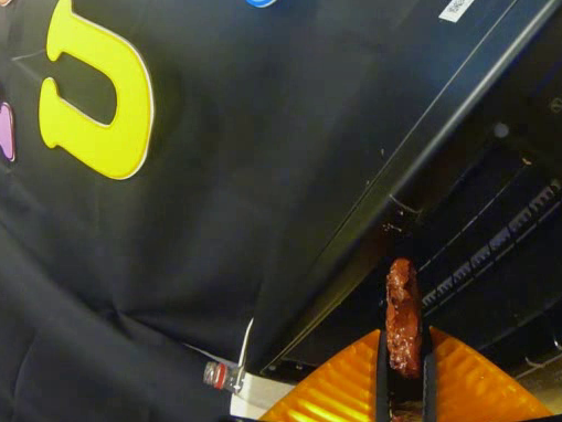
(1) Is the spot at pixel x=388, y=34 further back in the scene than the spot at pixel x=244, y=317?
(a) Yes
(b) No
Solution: b
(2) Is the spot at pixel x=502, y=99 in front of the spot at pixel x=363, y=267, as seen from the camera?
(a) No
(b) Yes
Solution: b
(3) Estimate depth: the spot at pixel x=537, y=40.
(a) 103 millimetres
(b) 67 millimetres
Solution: b
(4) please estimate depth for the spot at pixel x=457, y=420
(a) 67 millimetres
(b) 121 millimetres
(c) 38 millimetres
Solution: a
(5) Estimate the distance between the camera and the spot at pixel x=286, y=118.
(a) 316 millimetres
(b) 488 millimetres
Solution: b
